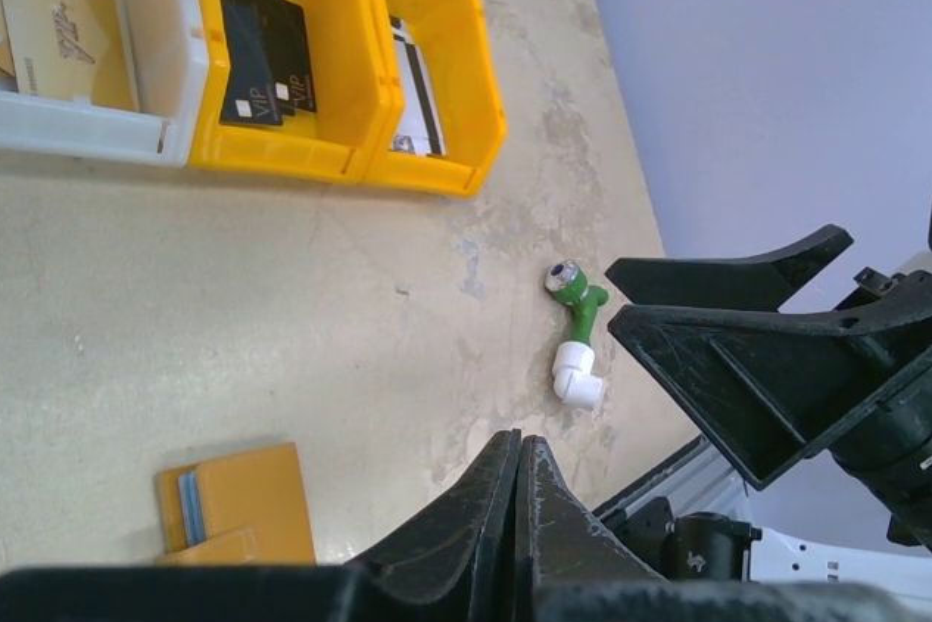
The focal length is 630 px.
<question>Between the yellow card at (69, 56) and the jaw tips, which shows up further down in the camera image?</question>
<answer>the jaw tips</answer>
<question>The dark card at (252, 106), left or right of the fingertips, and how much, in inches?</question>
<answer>left by 7.7 in</answer>
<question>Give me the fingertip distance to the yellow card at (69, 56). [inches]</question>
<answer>14.9 in</answer>
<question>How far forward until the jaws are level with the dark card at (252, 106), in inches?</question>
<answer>12.6 in</answer>
